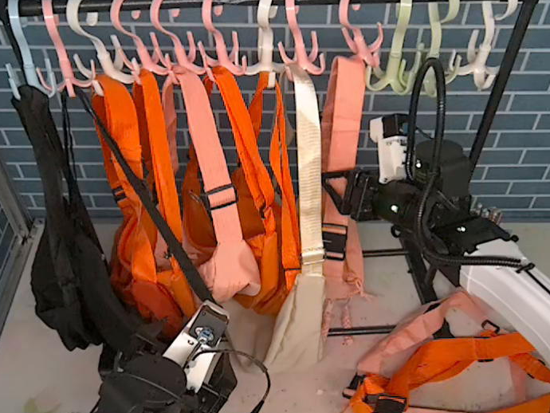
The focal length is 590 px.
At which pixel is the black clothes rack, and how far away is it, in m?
(15, 5), 0.644 m
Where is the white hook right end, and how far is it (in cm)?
(478, 64), 76.9 cm
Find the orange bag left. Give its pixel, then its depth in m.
(150, 268), 0.882 m
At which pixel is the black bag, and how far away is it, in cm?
(74, 296), 83.8 cm
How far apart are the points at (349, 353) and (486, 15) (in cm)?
57.2
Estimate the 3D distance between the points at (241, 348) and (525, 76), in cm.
67.0
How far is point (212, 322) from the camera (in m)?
0.584
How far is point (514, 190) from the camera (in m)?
1.220
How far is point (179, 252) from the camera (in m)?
0.834
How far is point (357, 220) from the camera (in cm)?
80.3
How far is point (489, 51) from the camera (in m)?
0.754
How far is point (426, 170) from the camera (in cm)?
69.7
